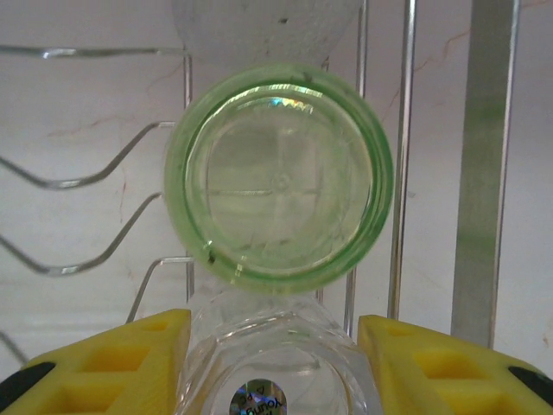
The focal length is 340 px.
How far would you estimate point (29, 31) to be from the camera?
160mm

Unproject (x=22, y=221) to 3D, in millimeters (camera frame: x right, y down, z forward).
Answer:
(-127, 7, 169)

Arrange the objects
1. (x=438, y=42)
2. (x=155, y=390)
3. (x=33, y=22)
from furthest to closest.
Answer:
(x=438, y=42) → (x=33, y=22) → (x=155, y=390)

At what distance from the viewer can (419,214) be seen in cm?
19.5

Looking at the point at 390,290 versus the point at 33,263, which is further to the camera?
the point at 390,290

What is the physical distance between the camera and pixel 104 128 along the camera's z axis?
6.65 inches

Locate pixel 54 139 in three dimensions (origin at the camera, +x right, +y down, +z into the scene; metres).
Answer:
(-0.109, -0.034, 0.167)

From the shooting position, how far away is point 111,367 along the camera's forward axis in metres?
0.07

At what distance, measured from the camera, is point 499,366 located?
0.06m

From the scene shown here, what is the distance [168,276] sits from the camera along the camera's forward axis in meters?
0.18

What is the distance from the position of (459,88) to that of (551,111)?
0.06 meters

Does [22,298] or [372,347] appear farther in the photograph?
[22,298]

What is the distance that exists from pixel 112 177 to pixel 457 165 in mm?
190

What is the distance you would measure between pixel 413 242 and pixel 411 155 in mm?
50

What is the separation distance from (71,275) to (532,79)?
27.8 cm

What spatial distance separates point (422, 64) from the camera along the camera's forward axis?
186 millimetres

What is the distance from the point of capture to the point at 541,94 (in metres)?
0.20

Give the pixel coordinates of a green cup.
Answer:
(278, 177)

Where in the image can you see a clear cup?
[272, 341]
